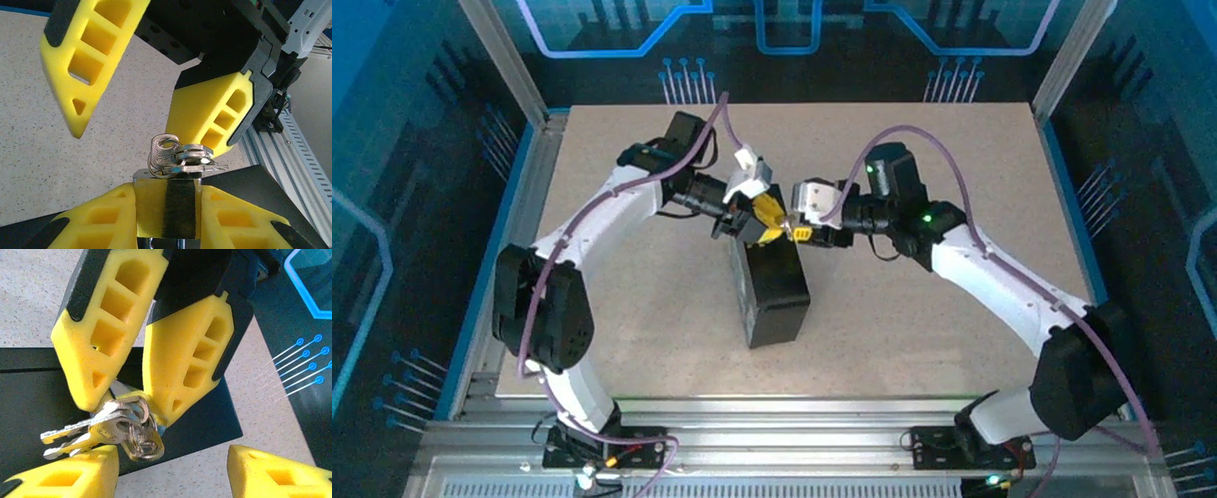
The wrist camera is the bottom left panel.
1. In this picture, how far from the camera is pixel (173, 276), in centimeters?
11.8 cm
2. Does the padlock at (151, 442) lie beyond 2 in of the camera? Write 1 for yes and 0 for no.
1
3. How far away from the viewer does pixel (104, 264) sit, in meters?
0.069 m
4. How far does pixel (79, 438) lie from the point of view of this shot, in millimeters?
80 mm
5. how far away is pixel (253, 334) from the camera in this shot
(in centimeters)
62.9 cm
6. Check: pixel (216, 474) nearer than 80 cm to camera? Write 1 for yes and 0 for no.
1
